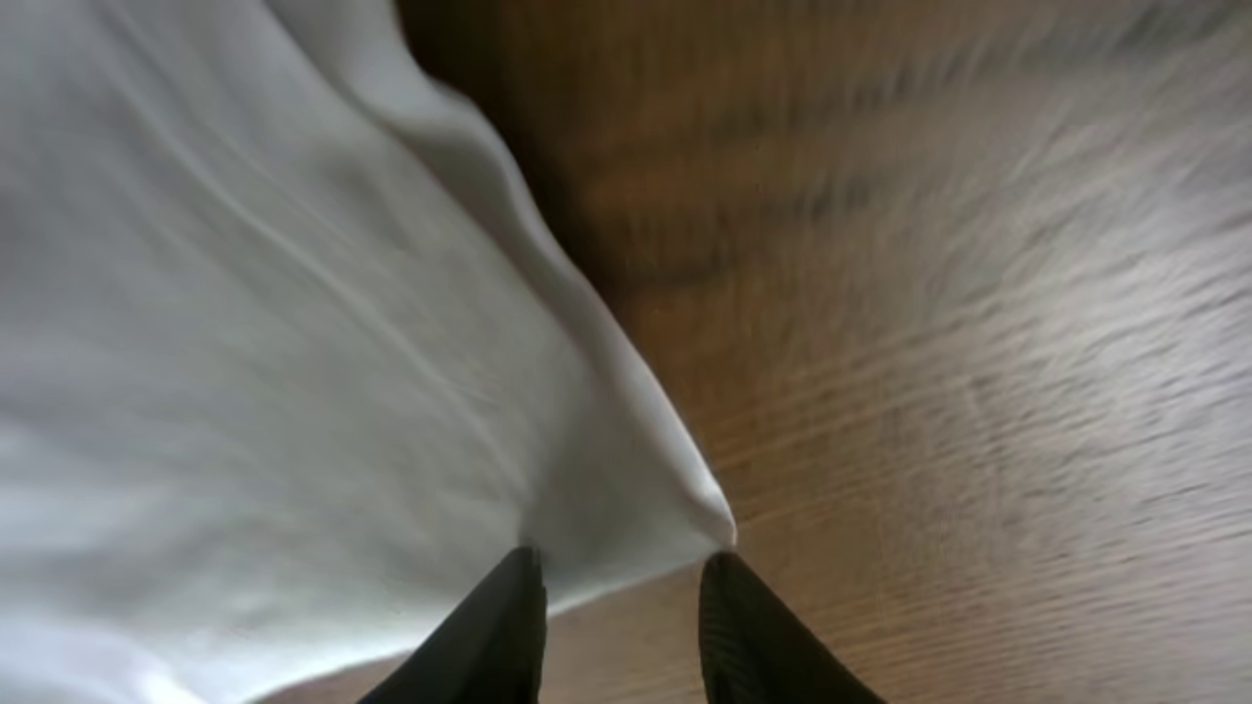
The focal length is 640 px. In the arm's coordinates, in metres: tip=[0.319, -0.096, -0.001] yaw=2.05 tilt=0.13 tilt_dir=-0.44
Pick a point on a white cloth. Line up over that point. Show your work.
White cloth: pixel (333, 399)
Going straight down, the gripper lands at: (625, 541)
Gap right in the picture ~ -0.044 m
Gap up in the picture ~ 0.024 m
Picture right, in the arm's axes = (cos(yaw), sin(yaw)) = (cos(2.05), sin(2.05)) = (-0.461, 0.887)
Picture up, in the arm's axes = (-sin(yaw), cos(yaw)) = (-0.887, -0.461)
Move = gap right * picture right + gap up * picture up = -0.044 * (-0.461, 0.887) + 0.024 * (-0.887, -0.461) = (-0.001, -0.050) m
New position = tip + move = (0.319, -0.096) + (-0.001, -0.050) = (0.318, -0.146) m
Distance to move = sqrt((-0.001)**2 + (-0.050)**2) = 0.050 m
Lined up to begin with (within 0.02 m)? 0.050 >= 0.02, so no
